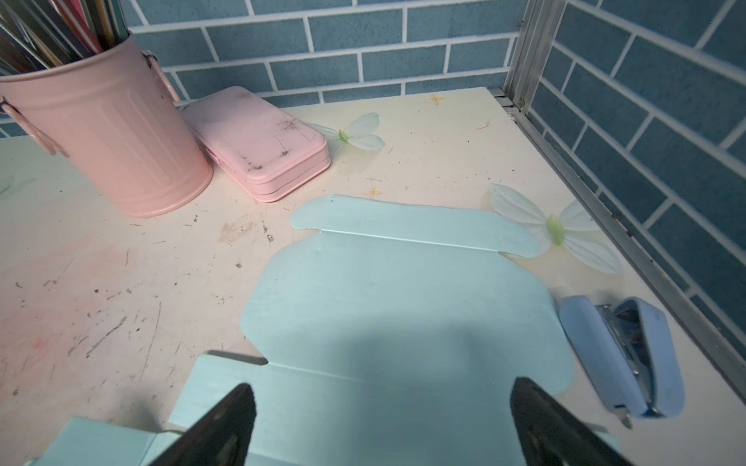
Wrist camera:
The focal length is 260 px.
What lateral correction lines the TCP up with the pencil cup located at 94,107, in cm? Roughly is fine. left by 20 centimetres
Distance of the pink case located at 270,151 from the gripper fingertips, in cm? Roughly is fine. 23 centimetres
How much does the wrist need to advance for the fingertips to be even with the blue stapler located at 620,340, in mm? 43 millimetres
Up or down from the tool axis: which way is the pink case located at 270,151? up
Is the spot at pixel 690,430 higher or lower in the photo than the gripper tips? lower
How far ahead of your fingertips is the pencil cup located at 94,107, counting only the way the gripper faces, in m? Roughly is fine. 0.15 metres
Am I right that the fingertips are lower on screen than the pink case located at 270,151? yes
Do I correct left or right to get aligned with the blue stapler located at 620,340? right
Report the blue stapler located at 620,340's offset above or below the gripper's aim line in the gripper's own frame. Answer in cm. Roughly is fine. down by 2 centimetres
